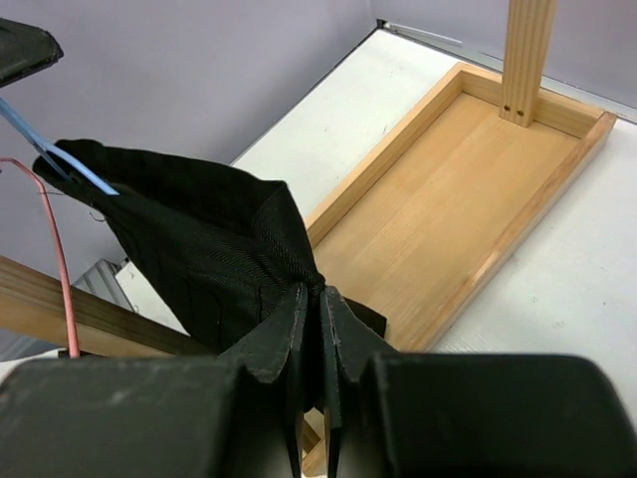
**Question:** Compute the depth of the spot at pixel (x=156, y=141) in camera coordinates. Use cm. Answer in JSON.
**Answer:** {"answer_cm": 66.7}

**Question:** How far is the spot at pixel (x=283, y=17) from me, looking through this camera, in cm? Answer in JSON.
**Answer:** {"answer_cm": 69.2}

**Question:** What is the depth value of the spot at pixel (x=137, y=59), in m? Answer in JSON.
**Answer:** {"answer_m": 0.574}

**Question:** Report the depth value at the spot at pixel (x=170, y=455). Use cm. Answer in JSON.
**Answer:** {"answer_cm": 2.9}

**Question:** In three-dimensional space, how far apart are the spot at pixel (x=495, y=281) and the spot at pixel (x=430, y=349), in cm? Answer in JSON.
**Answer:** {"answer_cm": 12.1}

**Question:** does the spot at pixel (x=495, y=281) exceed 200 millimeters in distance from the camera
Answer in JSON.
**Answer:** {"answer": true}

